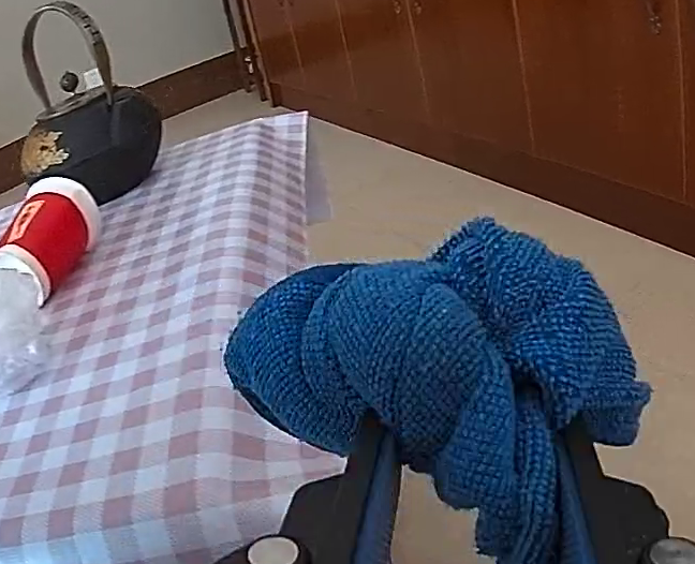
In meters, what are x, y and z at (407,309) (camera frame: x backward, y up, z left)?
(-0.109, -0.005, -0.010)

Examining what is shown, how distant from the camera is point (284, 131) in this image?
0.67 m

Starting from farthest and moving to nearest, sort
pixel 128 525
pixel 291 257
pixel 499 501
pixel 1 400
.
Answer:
pixel 291 257 → pixel 1 400 → pixel 128 525 → pixel 499 501

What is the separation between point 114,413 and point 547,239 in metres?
1.04

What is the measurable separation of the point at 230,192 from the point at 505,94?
93.8cm

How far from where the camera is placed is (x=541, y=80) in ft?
3.85

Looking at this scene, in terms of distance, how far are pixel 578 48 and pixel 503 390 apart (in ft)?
3.60

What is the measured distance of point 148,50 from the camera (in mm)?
2758

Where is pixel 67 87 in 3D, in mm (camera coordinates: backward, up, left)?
(-570, 179, 274)

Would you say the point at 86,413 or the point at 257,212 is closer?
the point at 86,413

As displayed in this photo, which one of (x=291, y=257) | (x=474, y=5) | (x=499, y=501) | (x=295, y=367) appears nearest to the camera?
(x=499, y=501)

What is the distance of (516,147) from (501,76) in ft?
0.52

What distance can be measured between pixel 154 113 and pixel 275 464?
1.411ft

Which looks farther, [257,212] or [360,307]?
[257,212]

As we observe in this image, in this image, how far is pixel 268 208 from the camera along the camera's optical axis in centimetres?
49.7

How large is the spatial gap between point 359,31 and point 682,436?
53.87 inches

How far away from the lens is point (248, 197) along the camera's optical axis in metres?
0.50

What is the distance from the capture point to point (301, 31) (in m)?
2.05

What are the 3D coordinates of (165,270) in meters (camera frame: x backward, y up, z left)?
(-0.425, 0.007, 0.121)

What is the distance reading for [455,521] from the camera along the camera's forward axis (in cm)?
73.4

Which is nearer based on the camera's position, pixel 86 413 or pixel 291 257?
pixel 86 413

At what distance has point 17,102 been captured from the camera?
2.57 meters

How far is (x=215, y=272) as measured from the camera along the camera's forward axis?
0.40 metres
